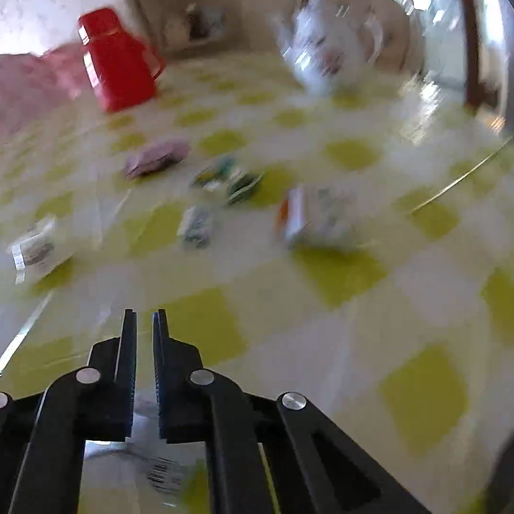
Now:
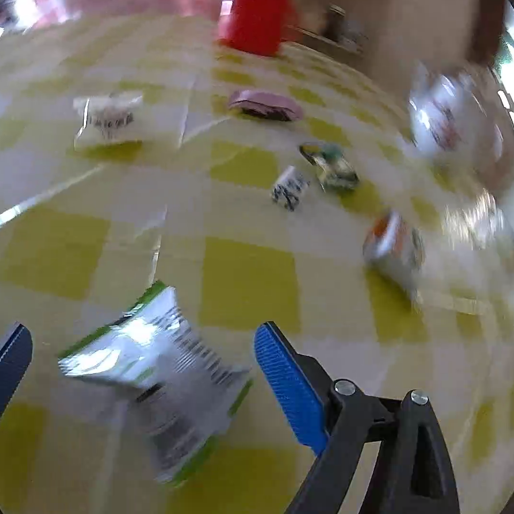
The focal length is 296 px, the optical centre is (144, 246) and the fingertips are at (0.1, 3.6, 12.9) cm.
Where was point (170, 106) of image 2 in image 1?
[83, 208]
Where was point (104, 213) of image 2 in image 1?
[65, 332]
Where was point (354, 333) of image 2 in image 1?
[302, 317]
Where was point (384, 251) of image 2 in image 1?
[296, 233]
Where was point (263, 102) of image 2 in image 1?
[151, 159]
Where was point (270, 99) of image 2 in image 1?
[156, 152]
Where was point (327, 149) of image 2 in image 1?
[220, 165]
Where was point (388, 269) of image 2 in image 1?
[311, 243]
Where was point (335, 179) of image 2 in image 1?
[233, 194]
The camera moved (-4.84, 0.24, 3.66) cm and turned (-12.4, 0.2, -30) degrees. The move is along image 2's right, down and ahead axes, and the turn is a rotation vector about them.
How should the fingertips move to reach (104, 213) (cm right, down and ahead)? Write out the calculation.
Same point in image 1: (65, 332)
Lens distortion: too large to triangulate
Depth by eye ≈ 17.7 cm
Right of the camera = (x − centre x) × depth / focal length = (104 − 144) × 17.7 / 296 = -2.4 cm
Down from the camera = (y − centre y) × depth / focal length = (213 − 246) × 17.7 / 296 = -2.0 cm
From the fingertips = (right, down, depth) − fingertips = (-2.4, -2.0, 17.7) − (0.1, 3.6, 12.9) = (-2.5, -5.6, 4.8) cm
Would the fingertips close on that exact spot? no
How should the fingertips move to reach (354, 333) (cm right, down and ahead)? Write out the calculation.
Same point in image 1: (302, 317)
Lens distortion: too large to triangulate
Depth by eye ≈ 13.0 cm
Right of the camera ≈ 11.8 cm
Down from the camera ≈ 4.9 cm
From the fingertips = (right, down, depth) − fingertips = (11.8, 4.9, 13.0) − (0.1, 3.6, 12.9) = (11.7, 1.3, 0.1) cm
Would the fingertips close on that exact spot? no
